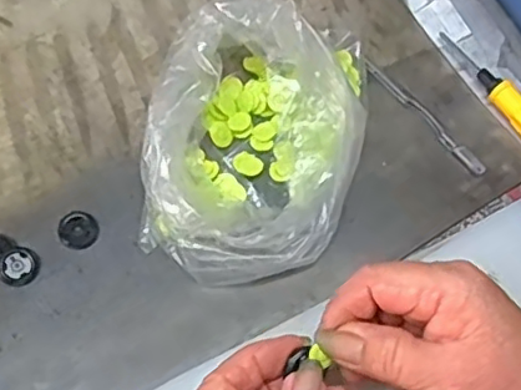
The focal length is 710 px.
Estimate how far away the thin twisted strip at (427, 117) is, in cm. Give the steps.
Edge pixels: (365, 61), (483, 174)
Physical size ≈ 9.4 cm
Apparent size = √((483 - 365)² + (174 - 61)²) = 163 px
Depth = focal length · physical size / apparent size = 710 · 9.4 / 163 = 40.9 cm
